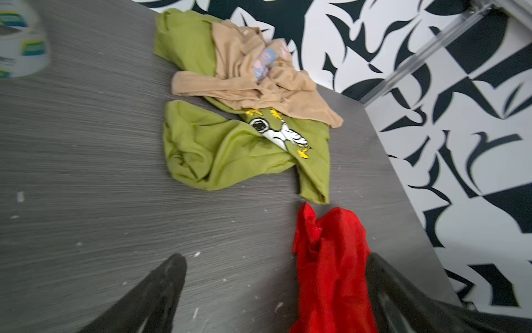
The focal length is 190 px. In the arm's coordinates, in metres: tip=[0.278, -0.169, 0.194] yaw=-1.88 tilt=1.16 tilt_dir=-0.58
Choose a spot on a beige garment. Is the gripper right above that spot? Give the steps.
Beige garment: pixel (287, 91)
Spot straight below the gripper: (190, 286)
Gap right in the picture ≈ 0.127 m
Gap up in the picture ≈ 0.378 m
Picture right, in the arm's axes = (cos(yaw), sin(yaw)) = (cos(-1.88), sin(-1.88)) = (-0.304, -0.953)
Picture up, in the arm's axes = (-sin(yaw), cos(yaw)) = (0.953, -0.304)
Move = gap right · picture right + gap up · picture up = 0.127 · (-0.304, -0.953) + 0.378 · (0.953, -0.304) = (0.322, -0.236) m
Goal = tip + move = (0.278, -0.169) + (0.322, -0.236) = (0.600, -0.405) m
Distance to move = √(0.322² + (-0.236)²) = 0.399 m
Lined up (within 0.02 m)? 0.399 ≥ 0.02, so no
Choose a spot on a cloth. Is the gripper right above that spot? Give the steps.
Cloth: pixel (331, 249)
Spot straight below the gripper: (190, 286)
Gap right in the picture ≈ 0.184 m
Gap up in the picture ≈ 0.046 m
Picture right, in the arm's axes = (cos(yaw), sin(yaw)) = (cos(-1.88), sin(-1.88)) = (-0.304, -0.953)
Picture up, in the arm's axes = (-sin(yaw), cos(yaw)) = (0.953, -0.304)
Move = gap right · picture right + gap up · picture up = 0.184 · (-0.304, -0.953) + 0.046 · (0.953, -0.304) = (-0.012, -0.189) m
Goal = tip + move = (0.278, -0.169) + (-0.012, -0.189) = (0.266, -0.358) m
Distance to move = √((-0.012)² + (-0.189)²) = 0.189 m
Lined up (within 0.02 m)? 0.189 ≥ 0.02, so no
